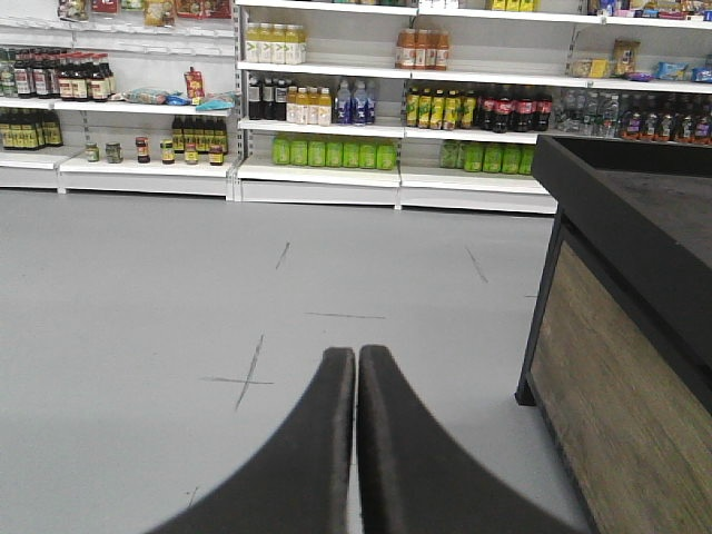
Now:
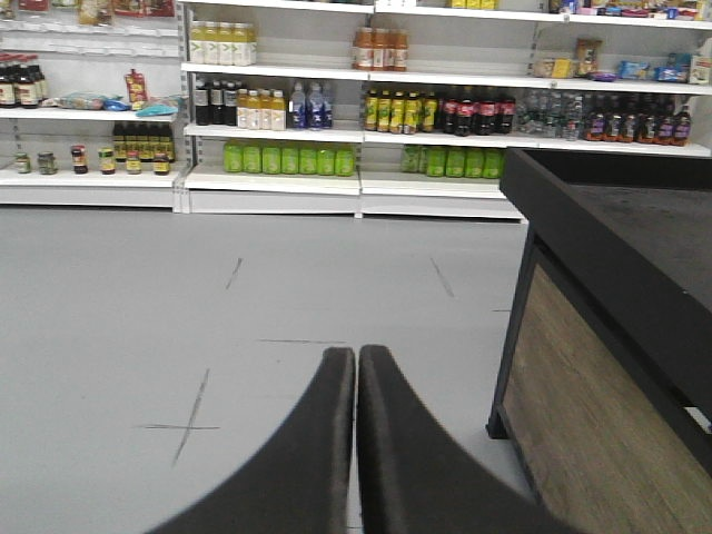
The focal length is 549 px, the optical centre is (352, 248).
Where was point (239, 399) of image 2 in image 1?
[290, 361]
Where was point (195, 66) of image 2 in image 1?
[249, 64]
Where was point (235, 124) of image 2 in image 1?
[284, 119]
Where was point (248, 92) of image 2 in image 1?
[297, 90]
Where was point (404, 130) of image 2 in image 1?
[443, 127]
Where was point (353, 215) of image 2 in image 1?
[393, 206]
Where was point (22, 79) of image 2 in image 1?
[94, 75]
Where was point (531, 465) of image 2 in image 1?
[553, 421]
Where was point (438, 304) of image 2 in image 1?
[473, 288]
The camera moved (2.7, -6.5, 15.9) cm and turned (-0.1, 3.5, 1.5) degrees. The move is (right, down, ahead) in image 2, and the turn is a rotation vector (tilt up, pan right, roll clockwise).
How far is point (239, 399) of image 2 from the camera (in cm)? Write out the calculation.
Same point in image 1: (290, 361)
Lens distortion: small
Corrected for the turn = (290, 361) rotated by (0.1, -3.5, -1.5) degrees = (259, 363)
Disparity in y = 363 − 399 = -36 px
Pixels from centre = 363 − 248 = 115 px
Depth = (focal length × move down − pixels from centre × move ahead) / disparity = (549 × (-6.5) − 115 × 15.9) / (-36) = (-3568.5 − 1828.5) / (-36) = -5397 / (-36) = 149.9 cm
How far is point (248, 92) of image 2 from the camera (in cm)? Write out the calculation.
Same point in image 1: (297, 90)
Lens distortion: small
Corrected for the turn = (297, 90) rotated by (0.1, -3.5, -1.5) degrees = (259, 90)
Disparity in x = 259 − 248 = 11 px
Pixels from centre = 259 − 352 = -93 px
Depth = (focal length × move right − pixels from centre × move ahead) / disparity = (549 × 2.7 − (-93) × 15.9) / 11 = (1482.3 − (-1478.7)) / 11 = 2961 / 11 = 269.2 cm
